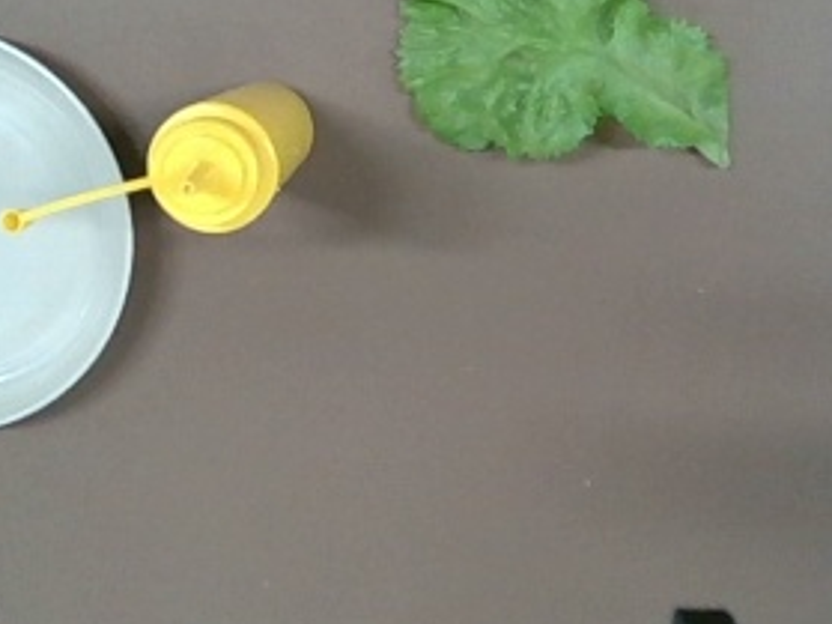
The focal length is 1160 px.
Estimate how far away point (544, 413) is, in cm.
57.4
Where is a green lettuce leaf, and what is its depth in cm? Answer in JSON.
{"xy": [535, 43], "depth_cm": 53.1}
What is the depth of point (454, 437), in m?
0.578
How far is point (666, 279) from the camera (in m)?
0.561
